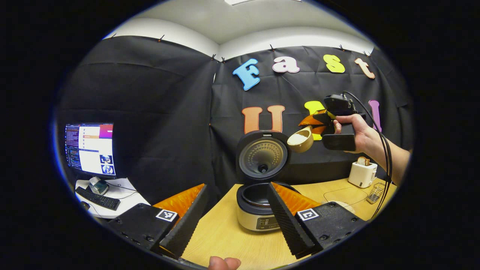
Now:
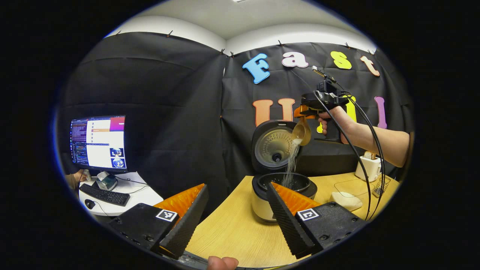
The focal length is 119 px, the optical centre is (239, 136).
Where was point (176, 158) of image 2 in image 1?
[165, 165]
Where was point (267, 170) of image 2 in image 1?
[253, 180]
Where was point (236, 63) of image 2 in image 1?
[226, 69]
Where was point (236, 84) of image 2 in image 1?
[226, 91]
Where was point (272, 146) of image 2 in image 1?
[257, 156]
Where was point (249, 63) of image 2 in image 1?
[239, 68]
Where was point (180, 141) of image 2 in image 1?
[168, 149]
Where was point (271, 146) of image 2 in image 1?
[256, 156]
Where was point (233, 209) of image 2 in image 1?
[220, 218]
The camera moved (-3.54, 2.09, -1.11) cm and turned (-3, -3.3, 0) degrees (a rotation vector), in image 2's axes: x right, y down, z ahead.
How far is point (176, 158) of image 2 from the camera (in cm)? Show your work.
Same point in image 1: (165, 165)
Lens distortion: too large to triangulate
Depth ~ 70.0 cm
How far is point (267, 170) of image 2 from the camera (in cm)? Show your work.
Same point in image 1: (253, 180)
Lens distortion: too large to triangulate
Depth ~ 47.4 cm
